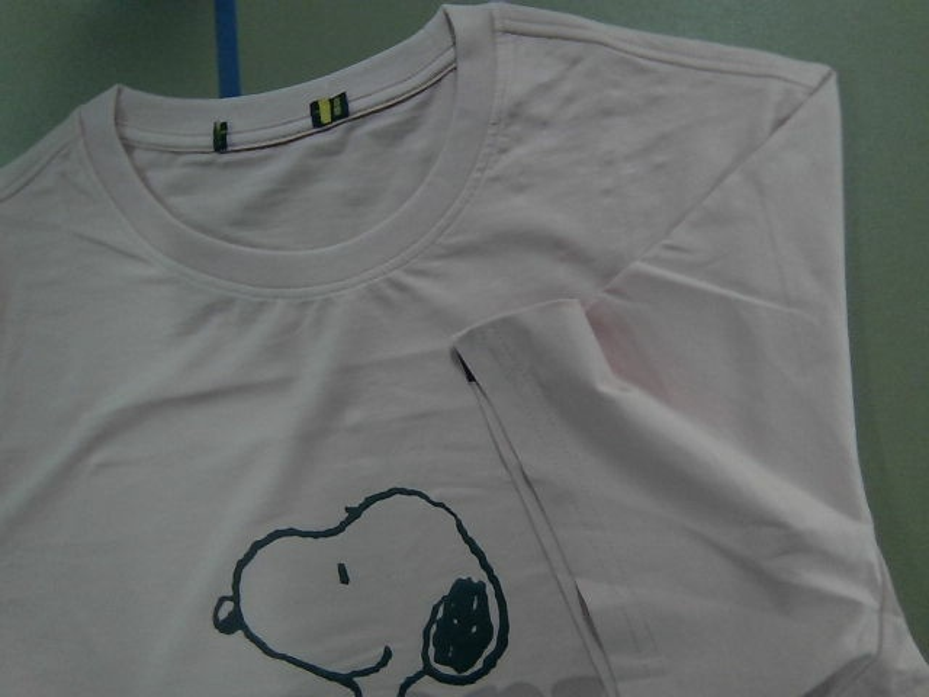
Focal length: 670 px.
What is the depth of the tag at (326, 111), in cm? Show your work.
Actual size: about 1.7 cm
Endpoints: (311, 115), (347, 106)
Size in pixels = sqrt((347 - 311)^2 + (115 - 106)^2) = 37 px
Depth = focal length * actual size / size in pixels = 670 * 1.7 / 37 = 30.8 cm
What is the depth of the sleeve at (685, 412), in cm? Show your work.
Actual size: about 13.3 cm
Endpoints: (496, 442), (849, 387)
Size in pixels = sqrt((849 - 496)^2 + (442 - 387)^2) = 357 px
Depth = focal length * actual size / size in pixels = 670 * 13.3 / 357 = 25.0 cm
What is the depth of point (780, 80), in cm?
26.0
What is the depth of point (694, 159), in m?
0.263
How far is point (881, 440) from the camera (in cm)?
24.5
